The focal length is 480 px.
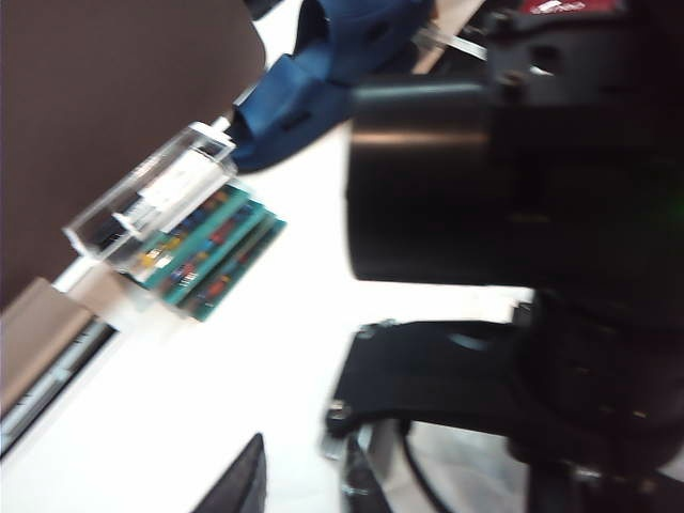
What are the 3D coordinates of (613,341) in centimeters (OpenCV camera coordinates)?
(7.5, 2.4, 14.0)

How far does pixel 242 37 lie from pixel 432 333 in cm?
58.5

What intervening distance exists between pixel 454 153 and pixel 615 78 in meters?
0.037

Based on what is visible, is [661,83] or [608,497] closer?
[661,83]

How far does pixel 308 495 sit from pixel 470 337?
17.6 cm

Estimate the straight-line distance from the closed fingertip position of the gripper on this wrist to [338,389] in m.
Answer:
0.099

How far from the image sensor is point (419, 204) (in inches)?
4.77

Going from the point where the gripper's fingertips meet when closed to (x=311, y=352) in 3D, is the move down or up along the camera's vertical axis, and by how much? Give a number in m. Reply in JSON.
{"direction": "down", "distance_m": 0.036}

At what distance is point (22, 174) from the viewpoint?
503 millimetres

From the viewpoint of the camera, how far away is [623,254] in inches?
4.60

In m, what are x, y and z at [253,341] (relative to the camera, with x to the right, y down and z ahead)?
(-0.082, 0.071, 0.410)

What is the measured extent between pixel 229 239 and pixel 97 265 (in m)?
0.223

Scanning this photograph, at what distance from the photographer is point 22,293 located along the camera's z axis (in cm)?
50.6

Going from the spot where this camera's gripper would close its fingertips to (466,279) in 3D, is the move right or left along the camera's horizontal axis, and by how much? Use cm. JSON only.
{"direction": "right", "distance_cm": 4.1}

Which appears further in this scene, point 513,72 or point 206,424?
point 206,424

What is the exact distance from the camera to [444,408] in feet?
0.566

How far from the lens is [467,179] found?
0.381ft

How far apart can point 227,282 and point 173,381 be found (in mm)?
102

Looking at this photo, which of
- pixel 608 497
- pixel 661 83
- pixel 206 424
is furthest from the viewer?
pixel 206 424

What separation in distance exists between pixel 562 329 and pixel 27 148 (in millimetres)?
545

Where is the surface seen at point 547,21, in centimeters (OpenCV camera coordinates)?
(4.9, -5.9, 12.2)

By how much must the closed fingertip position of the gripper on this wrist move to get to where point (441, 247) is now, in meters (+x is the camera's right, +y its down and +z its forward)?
(0.033, -0.041, 0.031)

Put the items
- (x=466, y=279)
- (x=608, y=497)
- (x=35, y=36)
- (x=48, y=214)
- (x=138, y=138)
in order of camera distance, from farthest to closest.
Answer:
(x=138, y=138) > (x=48, y=214) > (x=35, y=36) > (x=608, y=497) > (x=466, y=279)

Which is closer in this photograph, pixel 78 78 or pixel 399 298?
pixel 399 298

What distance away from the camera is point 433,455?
294mm

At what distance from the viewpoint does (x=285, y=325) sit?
40.8cm

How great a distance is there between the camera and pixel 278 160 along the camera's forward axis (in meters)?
0.576
